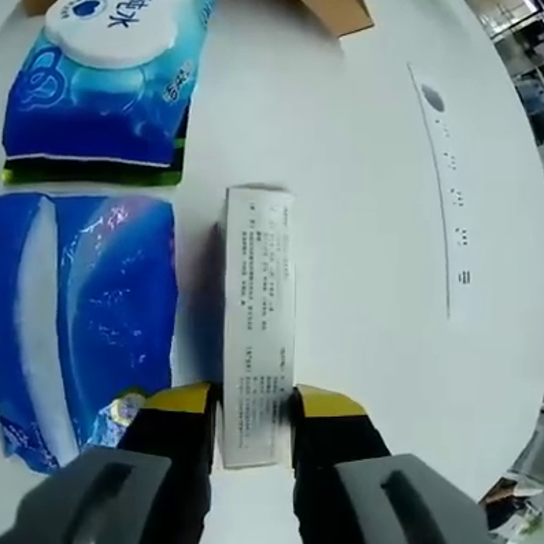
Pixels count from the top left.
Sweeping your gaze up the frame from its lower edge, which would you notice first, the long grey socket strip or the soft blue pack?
the soft blue pack
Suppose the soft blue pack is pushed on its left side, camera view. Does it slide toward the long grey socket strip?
yes
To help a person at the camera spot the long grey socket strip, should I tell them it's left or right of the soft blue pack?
right
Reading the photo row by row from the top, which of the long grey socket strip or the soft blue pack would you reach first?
the long grey socket strip
